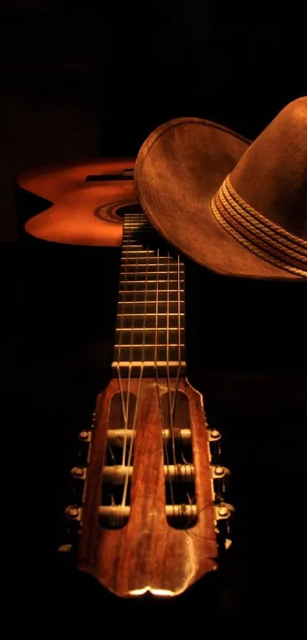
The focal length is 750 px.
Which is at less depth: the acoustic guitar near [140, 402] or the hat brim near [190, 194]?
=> Of the acoustic guitar near [140, 402] and the hat brim near [190, 194], the shallower in depth is the acoustic guitar.
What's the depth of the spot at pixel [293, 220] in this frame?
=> The distance from the camera to the spot at pixel [293, 220] is 825mm.
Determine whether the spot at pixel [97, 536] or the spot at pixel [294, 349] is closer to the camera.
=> Of the spot at pixel [97, 536] and the spot at pixel [294, 349], the one in front from the camera's view is the spot at pixel [97, 536].
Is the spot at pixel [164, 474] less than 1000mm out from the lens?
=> Yep.
